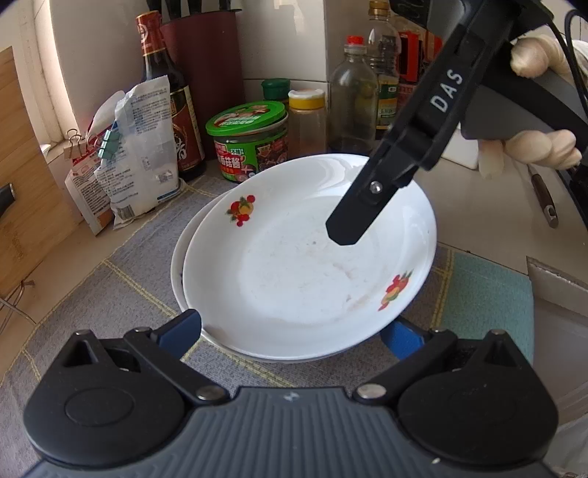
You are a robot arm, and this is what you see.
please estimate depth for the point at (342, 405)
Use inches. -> The depth is 2.2 inches.
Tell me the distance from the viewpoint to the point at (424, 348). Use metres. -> The depth is 0.079 metres.
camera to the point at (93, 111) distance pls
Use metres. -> 0.269 metres or so.
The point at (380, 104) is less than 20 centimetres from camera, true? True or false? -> False
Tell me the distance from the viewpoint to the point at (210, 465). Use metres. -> 0.037 metres.
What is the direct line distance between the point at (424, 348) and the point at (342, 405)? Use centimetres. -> Roughly 4.0 centimetres.
